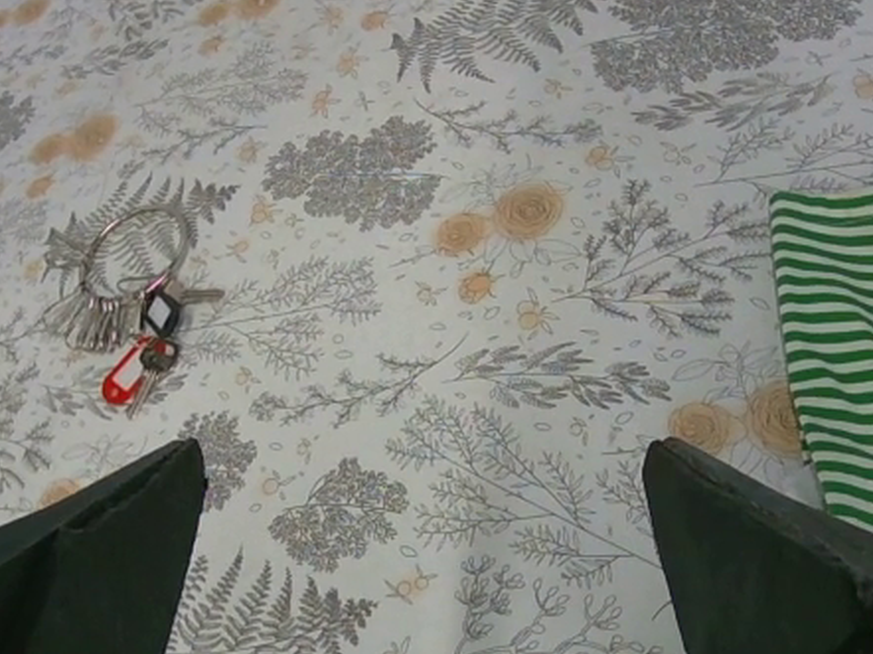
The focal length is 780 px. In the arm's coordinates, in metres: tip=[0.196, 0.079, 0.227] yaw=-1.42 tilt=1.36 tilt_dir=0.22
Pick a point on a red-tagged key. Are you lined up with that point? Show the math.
Red-tagged key: at (127, 376)
Where the gripper would land, going straight down: (586, 627)
Gap right in the image: about -0.264 m
Gap up in the image: about 0.158 m
Image right, in the arm's axes = (cos(yaw), sin(yaw)) = (cos(-1.42), sin(-1.42)) = (0.150, -0.989)
Image up, in the arm's axes = (-sin(yaw), cos(yaw)) = (0.989, 0.150)
Move = gap right * image right + gap up * image up = -0.264 * (0.150, -0.989) + 0.158 * (0.989, 0.150) = (0.117, 0.285) m
New position = tip + move = (0.196, 0.079) + (0.117, 0.285) = (0.313, 0.364) m
Distance to move = sqrt(0.117^2 + 0.285^2) = 0.308 m
Lined up (within 0.02 m)? 0.308 >= 0.02, so no
